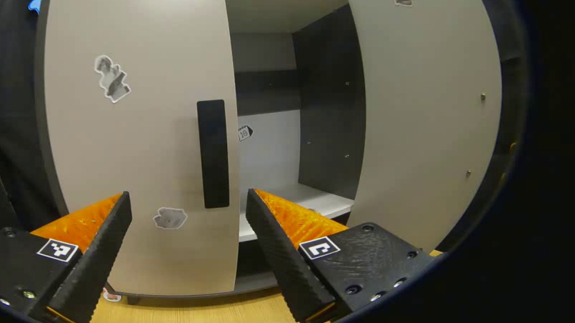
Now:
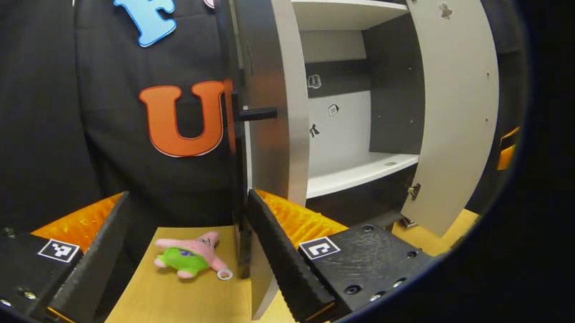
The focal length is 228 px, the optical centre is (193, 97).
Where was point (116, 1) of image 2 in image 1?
[31, 6]
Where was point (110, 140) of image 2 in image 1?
[17, 148]
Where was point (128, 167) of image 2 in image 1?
[35, 177]
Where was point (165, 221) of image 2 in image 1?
hidden
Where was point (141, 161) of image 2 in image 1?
[46, 172]
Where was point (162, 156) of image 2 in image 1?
hidden
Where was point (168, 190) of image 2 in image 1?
hidden
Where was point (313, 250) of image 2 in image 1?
on the gripper
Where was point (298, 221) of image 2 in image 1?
on the gripper
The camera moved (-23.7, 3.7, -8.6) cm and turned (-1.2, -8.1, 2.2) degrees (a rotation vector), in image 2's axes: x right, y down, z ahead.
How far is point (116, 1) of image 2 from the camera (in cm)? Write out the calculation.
Match in image 1: (31, 6)
Lens distortion: too large to triangulate
Depth by eye ~ 84.4 cm
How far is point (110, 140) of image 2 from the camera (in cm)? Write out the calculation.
Match in image 1: (17, 148)
Lens distortion: too large to triangulate
Depth by eye ~ 83.8 cm
